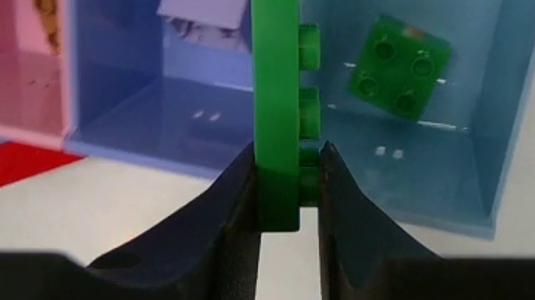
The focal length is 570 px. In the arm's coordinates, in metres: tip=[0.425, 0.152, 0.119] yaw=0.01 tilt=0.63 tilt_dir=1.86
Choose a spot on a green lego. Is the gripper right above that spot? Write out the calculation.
Green lego: at (400, 63)
Where the gripper would land: (346, 70)
Error right in the picture ~ 0.023 m
Error up in the picture ~ 0.005 m
Picture right, in the arm's axes = (cos(yaw), sin(yaw)) = (cos(0.01), sin(0.01)) = (1.000, 0.010)
Picture up, in the arm's axes = (-sin(yaw), cos(yaw)) = (-0.010, 1.000)
Move = error right * picture right + error up * picture up = 0.023 * (1.000, 0.010) + 0.005 * (-0.010, 1.000) = (0.023, 0.005) m
Target = tip + move = (0.425, 0.152) + (0.023, 0.005) = (0.448, 0.157) m
Length of the move = sqrt(0.023**2 + 0.005**2) = 0.024 m
Lined up (within 0.02 m)? 0.024 >= 0.02, so no
